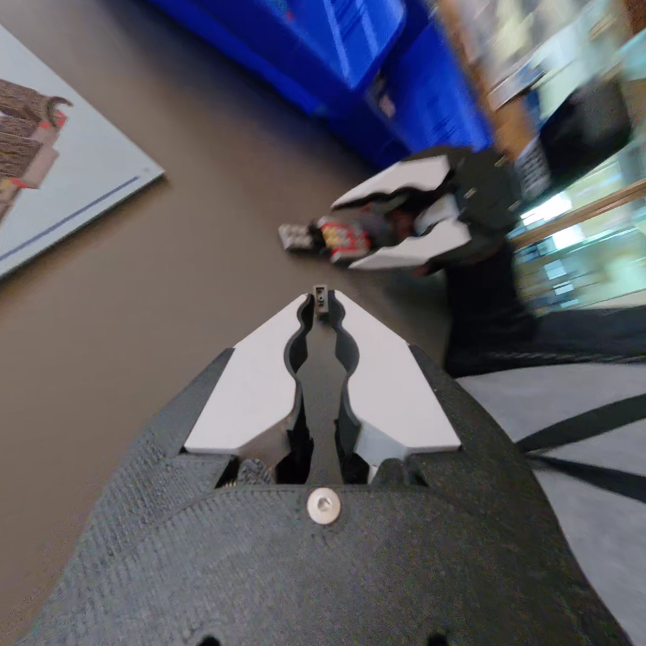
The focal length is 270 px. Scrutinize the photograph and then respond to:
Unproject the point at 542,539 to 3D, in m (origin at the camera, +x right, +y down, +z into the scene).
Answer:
(0.040, 0.039, 0.049)

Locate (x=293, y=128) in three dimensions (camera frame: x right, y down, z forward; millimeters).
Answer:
(-27, -181, 252)

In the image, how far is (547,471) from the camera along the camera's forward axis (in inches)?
7.38

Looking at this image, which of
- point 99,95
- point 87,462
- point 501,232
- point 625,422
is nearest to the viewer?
point 87,462

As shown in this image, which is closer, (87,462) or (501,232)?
(87,462)

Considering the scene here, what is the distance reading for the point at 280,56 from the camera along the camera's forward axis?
202mm

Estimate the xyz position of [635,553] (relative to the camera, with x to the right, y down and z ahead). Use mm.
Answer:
(166, 123, 144)

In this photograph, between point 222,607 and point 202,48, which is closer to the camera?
point 222,607

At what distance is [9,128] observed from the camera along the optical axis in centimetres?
10.7

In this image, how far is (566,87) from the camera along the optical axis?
309.2 cm

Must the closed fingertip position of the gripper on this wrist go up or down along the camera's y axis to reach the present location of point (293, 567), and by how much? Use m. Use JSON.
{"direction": "down", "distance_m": 0.055}

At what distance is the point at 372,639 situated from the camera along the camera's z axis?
3.7cm

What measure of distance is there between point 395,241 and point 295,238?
171mm

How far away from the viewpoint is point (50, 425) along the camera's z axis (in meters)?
0.09

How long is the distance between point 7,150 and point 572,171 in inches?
11.73

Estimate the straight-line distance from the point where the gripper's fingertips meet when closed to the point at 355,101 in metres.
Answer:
0.21

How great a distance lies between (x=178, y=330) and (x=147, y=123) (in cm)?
12.0

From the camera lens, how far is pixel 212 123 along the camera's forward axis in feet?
0.60

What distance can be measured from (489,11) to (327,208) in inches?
62.14

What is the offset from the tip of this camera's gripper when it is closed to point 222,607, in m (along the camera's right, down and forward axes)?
(-0.015, 0.058, -0.113)

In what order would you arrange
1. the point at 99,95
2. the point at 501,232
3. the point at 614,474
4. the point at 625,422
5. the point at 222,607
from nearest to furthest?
the point at 222,607 < the point at 99,95 < the point at 614,474 < the point at 625,422 < the point at 501,232

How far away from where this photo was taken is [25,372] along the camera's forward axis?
9.1 centimetres

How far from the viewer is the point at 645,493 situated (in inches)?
6.07

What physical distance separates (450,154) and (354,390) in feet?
0.81

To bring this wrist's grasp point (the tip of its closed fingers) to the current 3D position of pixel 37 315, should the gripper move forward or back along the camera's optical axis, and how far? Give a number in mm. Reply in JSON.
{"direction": "back", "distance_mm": 55}

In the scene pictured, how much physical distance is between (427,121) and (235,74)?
32.1 cm

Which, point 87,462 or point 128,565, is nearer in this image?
point 128,565
